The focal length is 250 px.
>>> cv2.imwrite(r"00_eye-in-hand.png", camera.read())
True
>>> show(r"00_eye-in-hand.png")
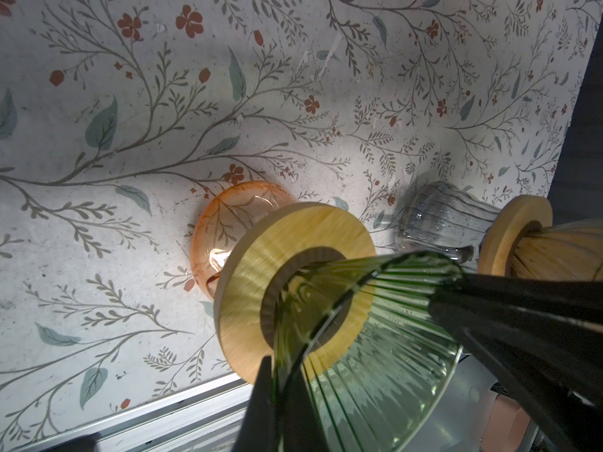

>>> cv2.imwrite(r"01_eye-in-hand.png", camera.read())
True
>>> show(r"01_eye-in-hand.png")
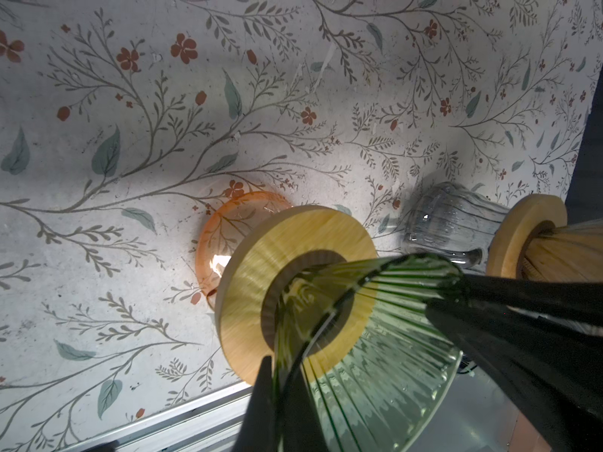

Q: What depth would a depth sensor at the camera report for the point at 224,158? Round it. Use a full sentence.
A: The range from the camera to the point at 224,158 is 19 centimetres.
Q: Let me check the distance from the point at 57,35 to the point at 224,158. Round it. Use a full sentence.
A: A straight line from the point at 57,35 to the point at 224,158 would be 11 centimetres long.
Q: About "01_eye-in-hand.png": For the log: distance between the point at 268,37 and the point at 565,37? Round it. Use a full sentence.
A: The point at 268,37 and the point at 565,37 are 45 centimetres apart.
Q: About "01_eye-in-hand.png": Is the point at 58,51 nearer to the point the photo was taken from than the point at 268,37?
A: yes
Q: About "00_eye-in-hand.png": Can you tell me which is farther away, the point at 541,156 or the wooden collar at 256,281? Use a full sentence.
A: Comparing the point at 541,156 with the wooden collar at 256,281, the object at greater depth is the point at 541,156.
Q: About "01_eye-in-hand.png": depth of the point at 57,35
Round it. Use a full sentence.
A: The estimated depth of the point at 57,35 from the camera is 13 centimetres.
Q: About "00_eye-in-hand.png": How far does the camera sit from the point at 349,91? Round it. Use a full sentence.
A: As far as I can tell, the point at 349,91 is 24 centimetres from the camera.
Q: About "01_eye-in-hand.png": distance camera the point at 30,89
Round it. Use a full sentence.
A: The point at 30,89 has a depth from the camera of 13 centimetres.
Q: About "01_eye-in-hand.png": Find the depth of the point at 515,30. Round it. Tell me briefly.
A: The depth of the point at 515,30 is 33 centimetres.
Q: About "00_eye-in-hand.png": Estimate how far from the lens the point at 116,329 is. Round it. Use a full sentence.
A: The range from the camera to the point at 116,329 is 18 centimetres.
